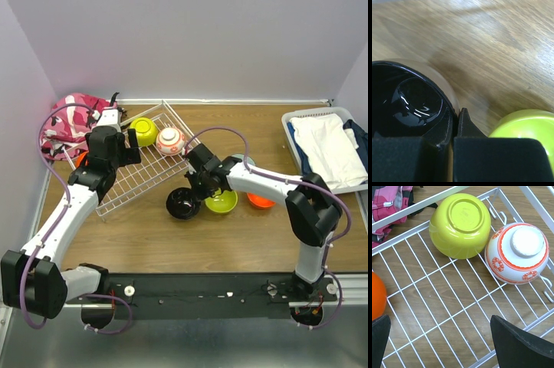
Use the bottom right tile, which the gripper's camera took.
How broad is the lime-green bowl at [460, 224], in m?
About 0.100 m, judging by the image.
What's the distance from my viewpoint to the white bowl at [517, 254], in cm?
27.9 cm.
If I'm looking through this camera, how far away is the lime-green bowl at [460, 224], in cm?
It's about 27.9 cm away.
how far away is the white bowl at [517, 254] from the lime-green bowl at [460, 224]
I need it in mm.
It's about 101 mm.
